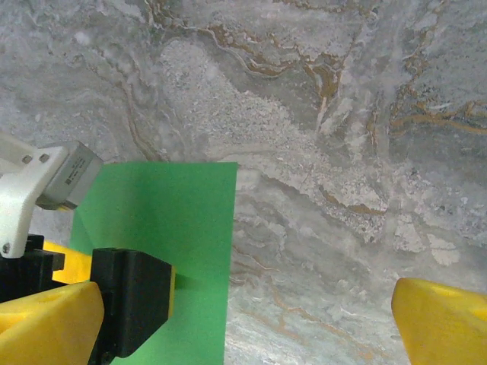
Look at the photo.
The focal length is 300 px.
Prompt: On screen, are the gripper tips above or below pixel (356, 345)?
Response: The gripper tips appear above pixel (356, 345) in the picture.

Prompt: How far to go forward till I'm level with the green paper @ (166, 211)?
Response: The approach-axis offset between the TCP and the green paper @ (166, 211) is 0.143 m.

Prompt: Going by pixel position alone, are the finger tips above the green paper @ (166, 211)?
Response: No.

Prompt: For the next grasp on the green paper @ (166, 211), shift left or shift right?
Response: In the photo, the green paper @ (166, 211) is found to the left of the gripper.

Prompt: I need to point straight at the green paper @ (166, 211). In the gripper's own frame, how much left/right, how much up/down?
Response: To center the green paper @ (166, 211) on the tool axis, the gripper moves 0.065 m to the left and 0.054 m down.

